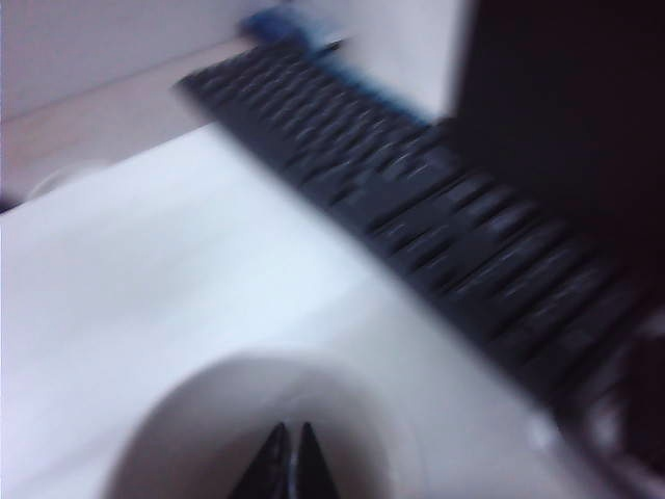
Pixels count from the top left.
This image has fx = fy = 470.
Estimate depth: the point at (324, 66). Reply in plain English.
The distance between the lens and the point at (324, 66) is 487 millimeters.

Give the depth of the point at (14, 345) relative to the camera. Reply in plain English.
The estimated depth of the point at (14, 345) from the camera is 308 millimeters.

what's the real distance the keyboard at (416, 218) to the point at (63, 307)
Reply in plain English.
As the crow flies, the keyboard at (416, 218) to the point at (63, 307) is 250 millimeters.

